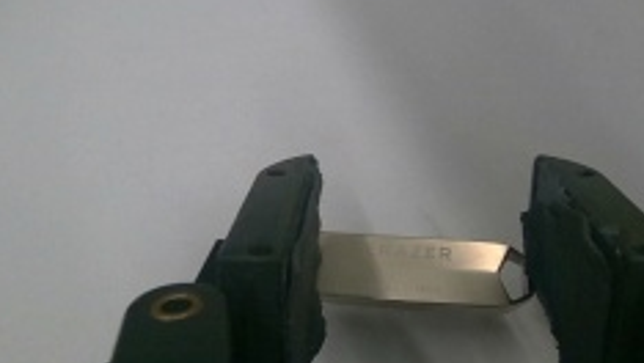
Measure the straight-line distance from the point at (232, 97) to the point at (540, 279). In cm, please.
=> Estimated: 8.7cm.
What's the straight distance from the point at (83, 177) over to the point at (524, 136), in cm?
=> 10.1cm or so.
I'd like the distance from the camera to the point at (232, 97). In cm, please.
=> Around 14.8cm.
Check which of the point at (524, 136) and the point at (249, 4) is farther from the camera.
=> Looks like the point at (249, 4).
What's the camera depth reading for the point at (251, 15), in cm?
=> Estimated at 16.2cm.
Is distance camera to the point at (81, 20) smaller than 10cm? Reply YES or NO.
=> NO
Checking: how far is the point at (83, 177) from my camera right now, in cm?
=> 13.9cm from the camera.
